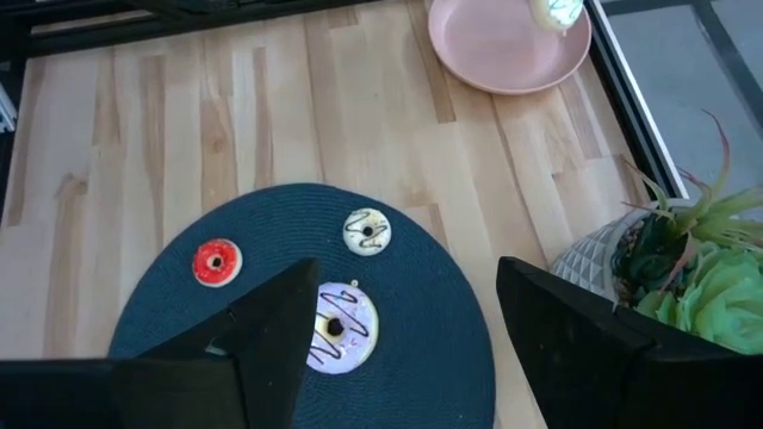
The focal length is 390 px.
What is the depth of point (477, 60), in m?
0.480
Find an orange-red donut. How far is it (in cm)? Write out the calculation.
Location: (218, 260)
Endpoints: (193, 262), (241, 262)
Span in pixels = 241 - 193 = 48 px
Real span ~ 4.9 cm
Depth = focal length * real span / span in pixels = 390 * 4.9 / 48 = 39.8 cm
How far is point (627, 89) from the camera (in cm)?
44.2
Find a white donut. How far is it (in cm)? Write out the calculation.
Location: (366, 224)
Endpoints: (343, 232), (391, 232)
Span in pixels = 391 - 343 = 48 px
Real span ~ 4.9 cm
Depth = focal length * real span / span in pixels = 390 * 4.9 / 48 = 39.8 cm
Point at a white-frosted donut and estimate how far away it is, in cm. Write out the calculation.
Location: (346, 334)
Endpoints: (338, 374), (352, 287)
Span in pixels = sqrt((352 - 338)**2 + (374 - 287)**2) = 88 px
Real span ~ 7.9 cm
Depth = focal length * real span / span in pixels = 390 * 7.9 / 88 = 35.0 cm
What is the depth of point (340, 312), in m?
0.366
